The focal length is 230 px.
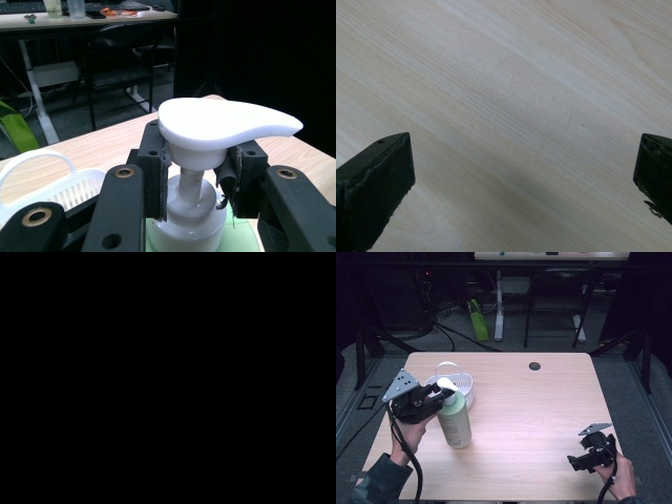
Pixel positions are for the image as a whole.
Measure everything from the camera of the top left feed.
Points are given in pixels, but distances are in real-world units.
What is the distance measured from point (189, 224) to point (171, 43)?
2.076 metres

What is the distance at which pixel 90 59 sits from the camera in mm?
1258

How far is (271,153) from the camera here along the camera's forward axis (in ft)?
1.746

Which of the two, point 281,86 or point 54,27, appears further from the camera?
point 281,86

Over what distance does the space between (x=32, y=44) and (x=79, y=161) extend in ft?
5.386

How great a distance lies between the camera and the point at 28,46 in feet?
5.649

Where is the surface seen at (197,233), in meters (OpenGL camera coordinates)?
(0.013, -0.048, -0.102)

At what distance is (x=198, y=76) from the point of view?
1.628 metres

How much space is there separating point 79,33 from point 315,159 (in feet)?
3.384

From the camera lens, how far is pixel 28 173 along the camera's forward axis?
1.462 feet

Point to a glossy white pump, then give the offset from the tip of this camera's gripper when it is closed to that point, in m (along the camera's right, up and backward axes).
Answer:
[221,123], offset (0.009, 0.009, 0.026)

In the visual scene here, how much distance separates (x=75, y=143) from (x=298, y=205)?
1.747 feet

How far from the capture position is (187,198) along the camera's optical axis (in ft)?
0.354

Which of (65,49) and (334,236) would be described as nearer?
(334,236)

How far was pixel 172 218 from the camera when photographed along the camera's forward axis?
105 millimetres

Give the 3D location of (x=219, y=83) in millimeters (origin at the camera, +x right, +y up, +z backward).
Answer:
(364, 303, -1620)

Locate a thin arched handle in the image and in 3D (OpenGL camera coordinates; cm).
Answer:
[27,155], at (-15.9, -3.4, -25.9)

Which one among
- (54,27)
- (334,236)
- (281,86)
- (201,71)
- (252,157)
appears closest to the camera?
(334,236)

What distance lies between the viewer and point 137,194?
61mm
